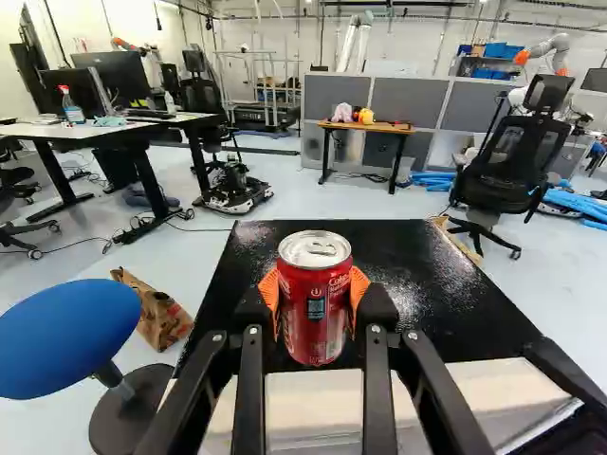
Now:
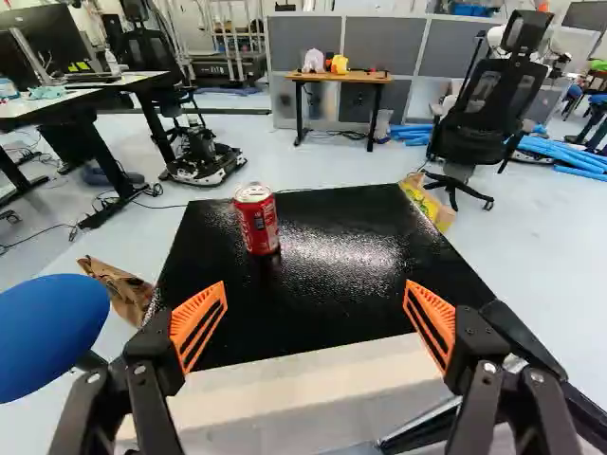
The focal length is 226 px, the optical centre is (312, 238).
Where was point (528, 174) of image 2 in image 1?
[555, 227]
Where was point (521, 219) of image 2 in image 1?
[551, 271]
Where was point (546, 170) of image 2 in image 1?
[574, 223]
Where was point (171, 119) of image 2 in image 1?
[210, 154]
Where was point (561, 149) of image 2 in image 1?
[588, 203]
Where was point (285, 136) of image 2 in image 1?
[310, 175]
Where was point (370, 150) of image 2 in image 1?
[391, 192]
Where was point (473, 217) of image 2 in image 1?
[500, 265]
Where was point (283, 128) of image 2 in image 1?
[309, 168]
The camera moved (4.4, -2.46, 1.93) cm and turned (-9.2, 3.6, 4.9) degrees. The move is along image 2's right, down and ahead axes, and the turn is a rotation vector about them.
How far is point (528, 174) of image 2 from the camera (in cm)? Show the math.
In image 1: (555, 227)
Lens distortion: small
Corrected for the turn = (555, 227) rotated by (9.2, -3.6, -4.9) degrees = (529, 172)
Parallax in y = 172 - 174 = -2 px, too small to triangulate
Depth by eye ≈ 226.9 cm
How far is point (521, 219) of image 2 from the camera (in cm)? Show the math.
In image 1: (551, 271)
Lens distortion: small
Corrected for the turn = (551, 271) rotated by (9.2, -3.6, -4.9) degrees = (522, 215)
Parallax in y = 215 - 219 = -4 px, too small to triangulate
Depth by eye ≈ 173.3 cm
